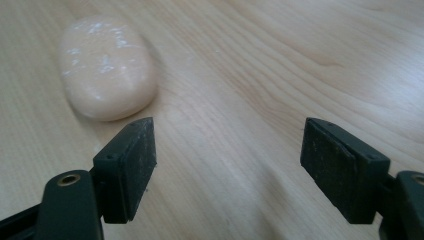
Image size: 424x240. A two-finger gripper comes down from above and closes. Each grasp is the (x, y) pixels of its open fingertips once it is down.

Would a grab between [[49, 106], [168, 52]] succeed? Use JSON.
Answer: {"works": true}

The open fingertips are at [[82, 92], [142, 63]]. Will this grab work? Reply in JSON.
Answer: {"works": false, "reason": "too_narrow"}

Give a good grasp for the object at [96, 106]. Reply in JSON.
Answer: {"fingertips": [[53, 92], [164, 55]]}

